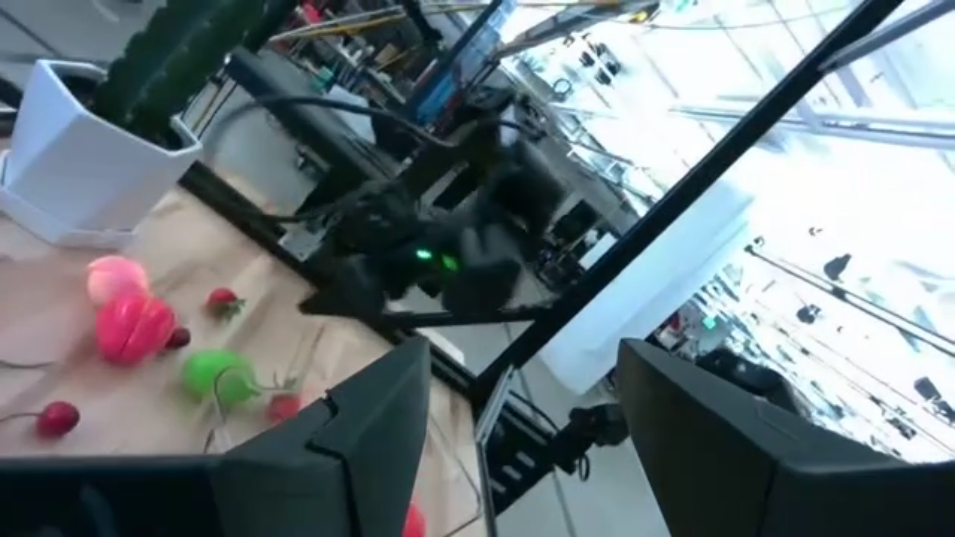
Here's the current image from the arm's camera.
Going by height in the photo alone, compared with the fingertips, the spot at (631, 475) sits lower.
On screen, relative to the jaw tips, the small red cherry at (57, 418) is lower.
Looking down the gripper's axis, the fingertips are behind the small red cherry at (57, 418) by 0.158 m.
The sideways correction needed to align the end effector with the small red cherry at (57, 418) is 0.282 m to the left.
